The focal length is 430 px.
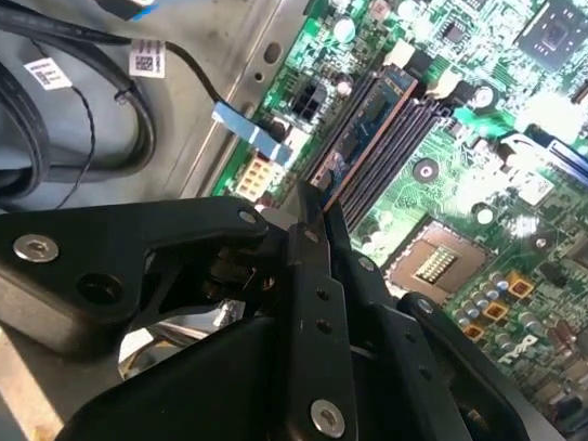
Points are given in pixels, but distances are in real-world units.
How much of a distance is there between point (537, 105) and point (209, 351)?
6.91 inches

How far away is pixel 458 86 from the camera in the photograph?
161 mm

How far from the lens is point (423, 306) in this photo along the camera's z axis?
11.6 centimetres

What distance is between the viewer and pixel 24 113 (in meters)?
0.168

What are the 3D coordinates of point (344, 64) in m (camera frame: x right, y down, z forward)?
(0.021, -0.064, 0.174)

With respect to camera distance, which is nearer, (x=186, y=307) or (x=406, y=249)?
(x=186, y=307)

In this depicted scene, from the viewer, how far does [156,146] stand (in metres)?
0.209

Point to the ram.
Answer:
(373, 125)

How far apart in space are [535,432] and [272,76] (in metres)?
0.157

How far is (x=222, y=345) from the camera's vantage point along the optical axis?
0.252 feet

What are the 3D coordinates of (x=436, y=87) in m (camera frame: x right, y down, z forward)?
(0.054, -0.050, 0.161)

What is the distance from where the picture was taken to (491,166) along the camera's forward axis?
7.69 inches

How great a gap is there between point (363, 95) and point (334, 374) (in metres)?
0.130

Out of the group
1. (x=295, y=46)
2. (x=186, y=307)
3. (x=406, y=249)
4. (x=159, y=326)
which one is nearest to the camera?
(x=186, y=307)

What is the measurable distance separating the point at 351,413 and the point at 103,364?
0.040 metres

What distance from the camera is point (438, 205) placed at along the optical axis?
0.206 m

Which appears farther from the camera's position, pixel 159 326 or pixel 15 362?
pixel 159 326

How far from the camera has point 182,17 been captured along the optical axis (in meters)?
0.181
